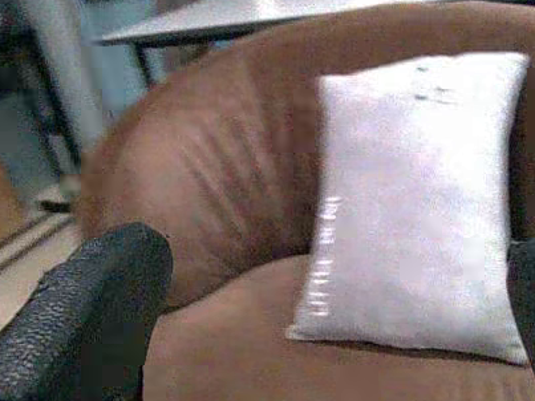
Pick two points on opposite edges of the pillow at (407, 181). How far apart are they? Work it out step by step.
Real span ≈ 38.0 cm
Edge pixels: (406, 346), (408, 61)
Span in pixels = sqrt((408 - 406)^2 + (346 - 61)^2) = 285 px
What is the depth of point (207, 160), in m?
0.851
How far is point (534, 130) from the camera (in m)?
0.718
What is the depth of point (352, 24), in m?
0.878
